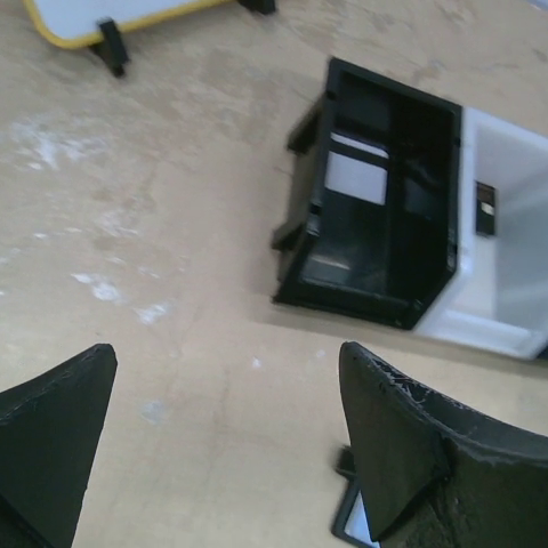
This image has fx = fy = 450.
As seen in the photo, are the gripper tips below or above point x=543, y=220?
Below
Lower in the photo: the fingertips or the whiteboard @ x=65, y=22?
The fingertips
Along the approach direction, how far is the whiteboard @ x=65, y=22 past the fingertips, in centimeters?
Approximately 26.2 cm
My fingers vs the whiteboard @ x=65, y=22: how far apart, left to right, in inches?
Left by 4.7 in
